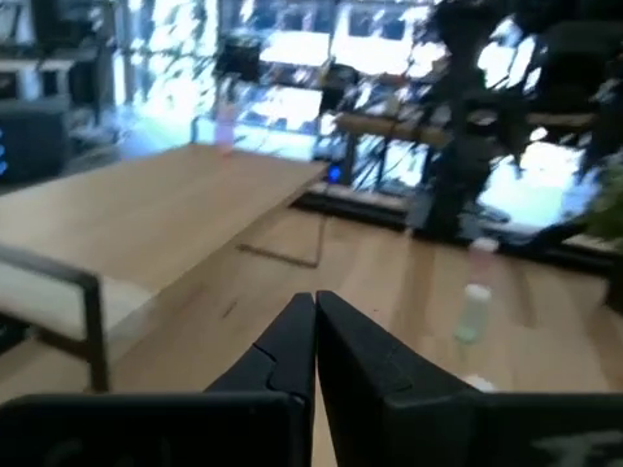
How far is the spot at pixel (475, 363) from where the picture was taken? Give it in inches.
~17.6 in
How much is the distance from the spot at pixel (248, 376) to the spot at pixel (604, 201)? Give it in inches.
~24.3 in
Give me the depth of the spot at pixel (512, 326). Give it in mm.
~524 mm
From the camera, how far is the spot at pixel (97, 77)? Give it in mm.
~3660 mm
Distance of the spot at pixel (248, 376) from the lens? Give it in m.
~0.062 m
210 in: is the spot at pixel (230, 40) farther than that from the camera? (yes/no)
no
